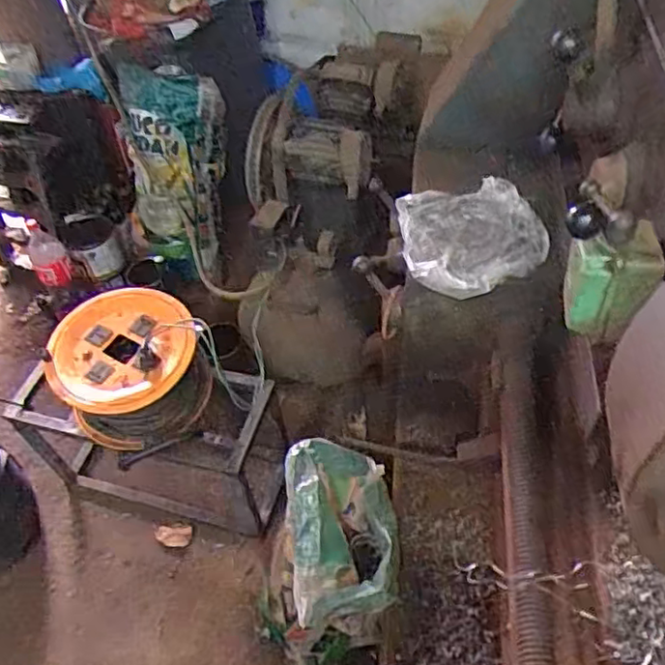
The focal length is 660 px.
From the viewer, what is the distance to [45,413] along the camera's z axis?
1342mm

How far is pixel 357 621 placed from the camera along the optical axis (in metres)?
1.12

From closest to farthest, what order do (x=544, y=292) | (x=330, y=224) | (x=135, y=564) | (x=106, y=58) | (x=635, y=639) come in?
(x=635, y=639)
(x=544, y=292)
(x=330, y=224)
(x=135, y=564)
(x=106, y=58)

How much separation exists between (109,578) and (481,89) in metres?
1.26

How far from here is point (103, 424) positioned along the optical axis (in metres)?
1.28

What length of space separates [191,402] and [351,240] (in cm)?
44.4

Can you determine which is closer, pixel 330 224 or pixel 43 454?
pixel 330 224

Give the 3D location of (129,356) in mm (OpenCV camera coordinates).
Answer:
(-388, 45, 1261)

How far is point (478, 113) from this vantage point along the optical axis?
3.650 ft

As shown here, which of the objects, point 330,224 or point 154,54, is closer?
point 330,224

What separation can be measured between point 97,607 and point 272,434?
52.6 centimetres

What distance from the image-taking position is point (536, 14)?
103.0cm

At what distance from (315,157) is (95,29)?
0.77m

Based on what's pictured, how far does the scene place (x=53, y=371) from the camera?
122.4 centimetres

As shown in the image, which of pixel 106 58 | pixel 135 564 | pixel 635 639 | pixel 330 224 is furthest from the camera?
pixel 106 58

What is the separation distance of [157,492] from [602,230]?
1258 millimetres

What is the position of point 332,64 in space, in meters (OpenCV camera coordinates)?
(0.001, -0.573, 1.412)

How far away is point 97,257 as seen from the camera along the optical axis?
1.89 meters

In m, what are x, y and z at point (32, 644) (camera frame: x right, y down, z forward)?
(-0.640, 0.665, 1.406)

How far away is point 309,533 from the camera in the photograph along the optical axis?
3.291 feet

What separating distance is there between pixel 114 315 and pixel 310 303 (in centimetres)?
39.6

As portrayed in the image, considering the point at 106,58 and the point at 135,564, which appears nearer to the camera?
the point at 135,564

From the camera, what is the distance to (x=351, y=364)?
149.6 cm
